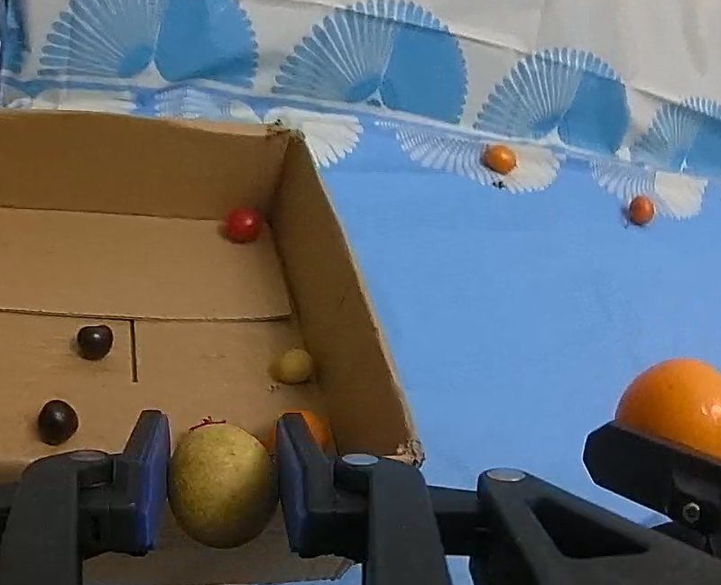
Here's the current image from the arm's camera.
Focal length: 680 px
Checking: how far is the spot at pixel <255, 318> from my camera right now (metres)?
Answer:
0.537 metres
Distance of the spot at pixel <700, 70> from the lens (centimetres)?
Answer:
99.3 centimetres
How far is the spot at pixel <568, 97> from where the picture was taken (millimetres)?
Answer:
957 millimetres
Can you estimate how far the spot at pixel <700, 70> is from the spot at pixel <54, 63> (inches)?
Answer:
39.4 inches
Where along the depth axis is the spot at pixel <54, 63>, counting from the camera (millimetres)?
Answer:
725 millimetres
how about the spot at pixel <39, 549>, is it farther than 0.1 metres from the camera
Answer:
no
